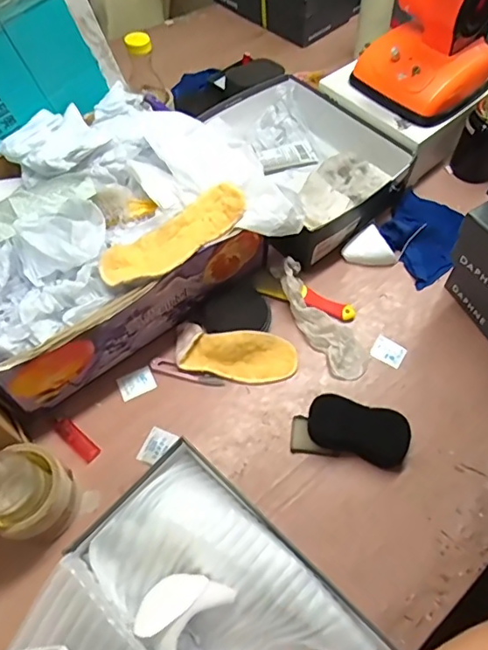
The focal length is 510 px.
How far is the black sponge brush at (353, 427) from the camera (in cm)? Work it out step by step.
Opposite edges: (308, 413), (409, 447)
True size across the view ≈ 13.6 cm
Size in the image = √((409 − 308)² + (447 − 413)²) = 107 px
Depth = focal length × true size / size in the image = 510 × 13.6 / 107 = 64.8 cm
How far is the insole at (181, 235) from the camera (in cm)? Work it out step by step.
Opposite edges: (102, 280), (244, 197)
True size across the view ≈ 20.6 cm
Size in the image = √((244 − 102)² + (280 − 197)²) = 164 px
Depth = focal length × true size / size in the image = 510 × 20.6 / 164 = 64.1 cm
